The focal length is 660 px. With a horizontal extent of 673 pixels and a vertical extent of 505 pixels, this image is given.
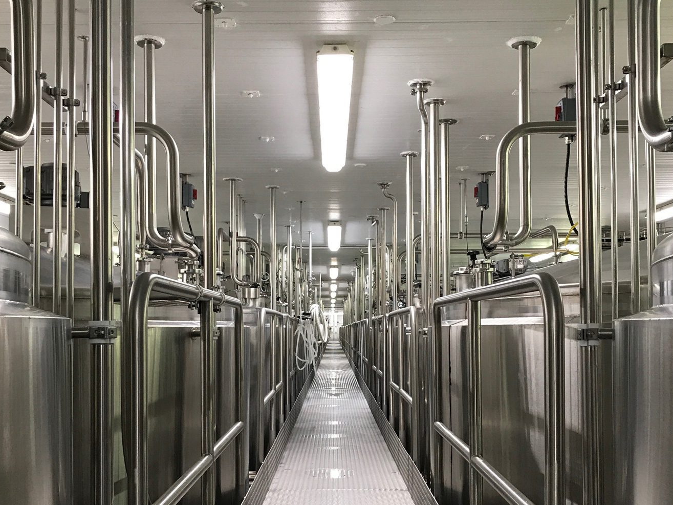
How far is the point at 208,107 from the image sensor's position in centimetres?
305

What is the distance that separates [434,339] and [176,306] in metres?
1.28

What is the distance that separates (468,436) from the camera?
2.70m

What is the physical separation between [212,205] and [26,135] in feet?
4.91

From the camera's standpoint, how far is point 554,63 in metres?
4.04

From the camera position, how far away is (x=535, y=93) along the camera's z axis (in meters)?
4.62

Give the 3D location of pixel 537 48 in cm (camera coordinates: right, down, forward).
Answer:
(116, -118, 380)

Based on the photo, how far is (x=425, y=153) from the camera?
14.8ft

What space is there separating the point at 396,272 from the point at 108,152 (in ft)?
18.5

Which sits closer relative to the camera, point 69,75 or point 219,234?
point 69,75

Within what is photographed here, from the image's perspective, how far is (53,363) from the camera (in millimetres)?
1339

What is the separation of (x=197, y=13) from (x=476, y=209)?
23.1 ft

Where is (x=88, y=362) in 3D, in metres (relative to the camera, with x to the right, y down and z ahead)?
(-0.71, 0.32, 1.89)

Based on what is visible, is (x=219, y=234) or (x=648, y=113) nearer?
(x=648, y=113)

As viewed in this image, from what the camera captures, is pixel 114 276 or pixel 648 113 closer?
pixel 648 113

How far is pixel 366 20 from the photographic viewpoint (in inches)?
135

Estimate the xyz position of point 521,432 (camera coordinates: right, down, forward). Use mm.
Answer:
(619, 603, 2207)

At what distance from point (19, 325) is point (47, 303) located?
1137mm

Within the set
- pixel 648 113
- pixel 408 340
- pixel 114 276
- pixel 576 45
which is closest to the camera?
pixel 648 113

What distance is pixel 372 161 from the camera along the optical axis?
21.8 feet

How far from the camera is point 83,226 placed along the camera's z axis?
3.79 metres

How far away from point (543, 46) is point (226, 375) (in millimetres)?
2534

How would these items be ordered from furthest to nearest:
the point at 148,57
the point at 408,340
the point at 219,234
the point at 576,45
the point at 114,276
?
the point at 219,234
the point at 408,340
the point at 148,57
the point at 114,276
the point at 576,45
